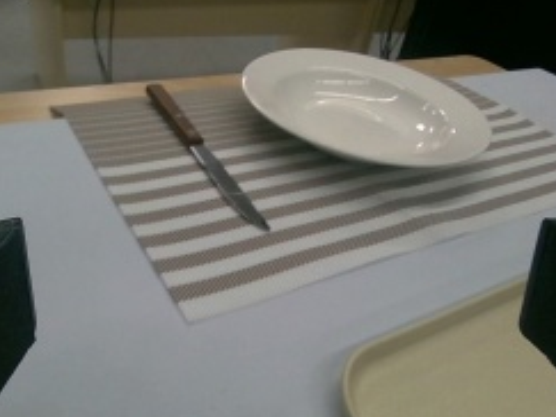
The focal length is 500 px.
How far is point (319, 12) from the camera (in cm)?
189.0
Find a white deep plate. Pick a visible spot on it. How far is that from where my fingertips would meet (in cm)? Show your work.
Where the fingertips would meet: at (268, 235), depth ≈ 11.2 cm
White deep plate: at (362, 101), depth ≈ 48.2 cm
Forward = object depth − fingertip depth = 48.2 − 11.2 = 37.0 cm
Right of the fingertips ≈ 12.4 cm
Down from the fingertips ≈ -12.3 cm
Straight-line distance = √(forward² + right² + down²) = √(37.0² + 12.4² + (-12.3)²) = 40.9 cm
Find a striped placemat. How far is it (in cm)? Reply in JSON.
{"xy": [378, 211], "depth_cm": 35.6}
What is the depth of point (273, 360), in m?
0.24
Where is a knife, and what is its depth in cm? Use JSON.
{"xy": [209, 168], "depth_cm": 36.6}
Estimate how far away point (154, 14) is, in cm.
158.3
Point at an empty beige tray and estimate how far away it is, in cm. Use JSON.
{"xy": [481, 408], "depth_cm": 23.5}
